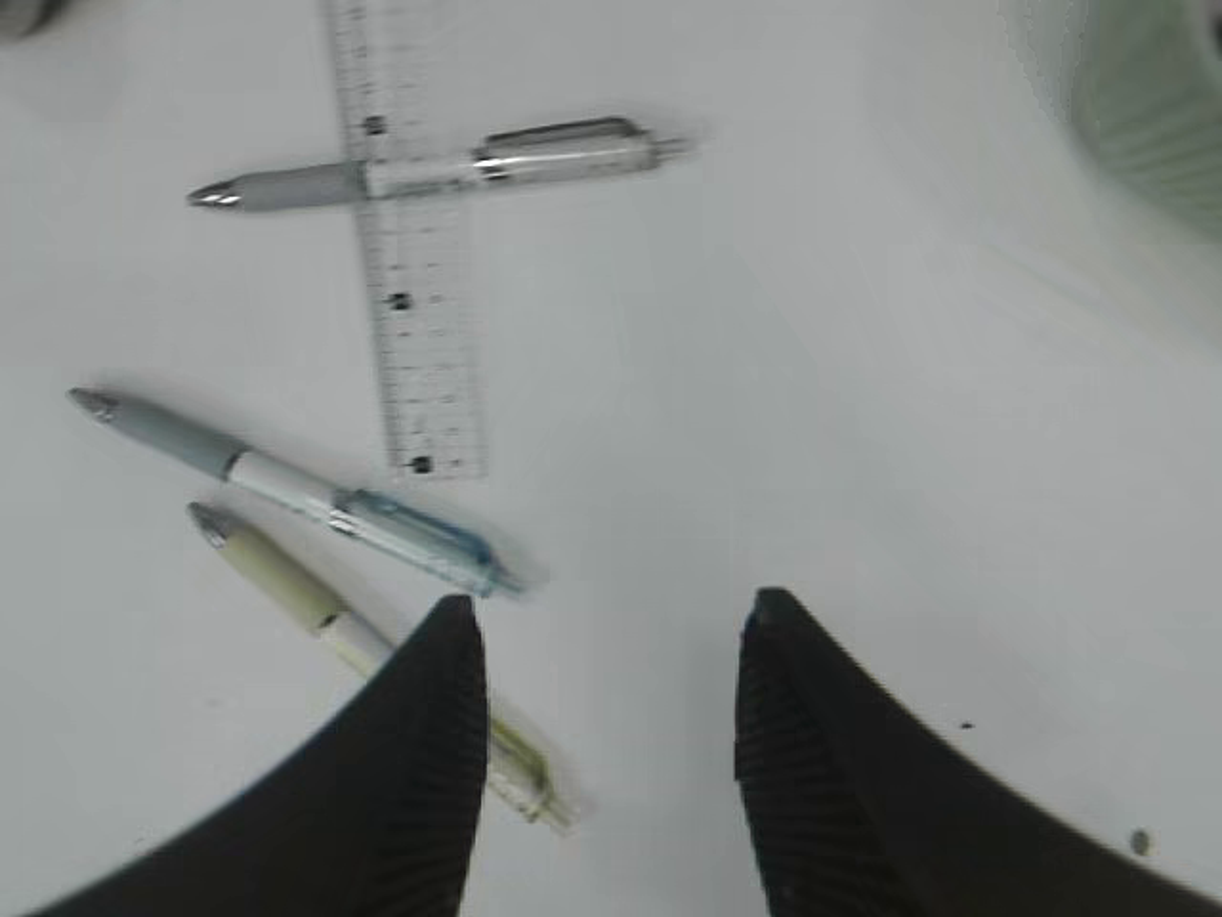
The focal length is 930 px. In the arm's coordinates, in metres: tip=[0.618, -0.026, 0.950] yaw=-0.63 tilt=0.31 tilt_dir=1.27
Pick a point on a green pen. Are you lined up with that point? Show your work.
Green pen: at (354, 642)
Spot straight below the gripper: (650, 434)
Error right in the picture ≈ -0.087 m
Error up in the picture ≈ -0.062 m
Picture right, in the arm's axes = (cos(yaw), sin(yaw)) = (cos(-0.63), sin(-0.63)) = (0.808, -0.589)
Picture up, in the arm's axes = (-sin(yaw), cos(yaw)) = (0.589, 0.808)
Move = error right × picture right + error up × picture up = -0.087 × (0.808, -0.589) + (-0.062) × (0.589, 0.808) = (-0.107, 0.001) m
Goal = tip + move = (0.618, -0.026) + (-0.107, 0.001) = (0.511, -0.025) m
Length of the move = √((-0.107)² + 0.001²) = 0.107 m
Lined up (within 0.02 m)? 0.107 ≥ 0.02, so no
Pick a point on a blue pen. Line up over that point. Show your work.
Blue pen: at (289, 490)
Spot straight below the gripper: (650, 434)
Error right in the picture ≈ -0.108 m
Error up in the picture ≈ -0.017 m
Picture right, in the arm's axes = (cos(yaw), sin(yaw)) = (cos(-0.63), sin(-0.63)) = (0.808, -0.589)
Picture up, in the arm's axes = (-sin(yaw), cos(yaw)) = (0.589, 0.808)
Move = error right × picture right + error up × picture up = -0.108 × (0.808, -0.589) + (-0.017) × (0.589, 0.808) = (-0.097, 0.050) m
Goal = tip + move = (0.618, -0.026) + (-0.097, 0.050) = (0.521, 0.024) m
Length of the move = √((-0.097)² + 0.050²) = 0.109 m
Lined up to begin with (within 0.02 m)? 0.109 ≥ 0.02, so no
